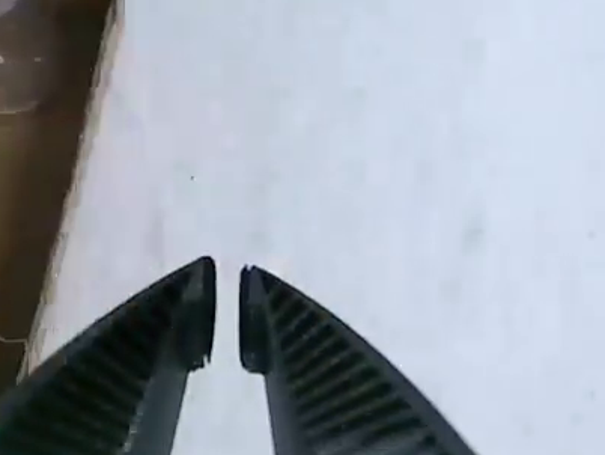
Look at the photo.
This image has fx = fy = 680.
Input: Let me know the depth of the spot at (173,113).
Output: 0.26 m
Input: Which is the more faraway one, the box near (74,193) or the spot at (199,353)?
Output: the box near (74,193)
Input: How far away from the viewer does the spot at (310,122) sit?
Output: 0.27 m
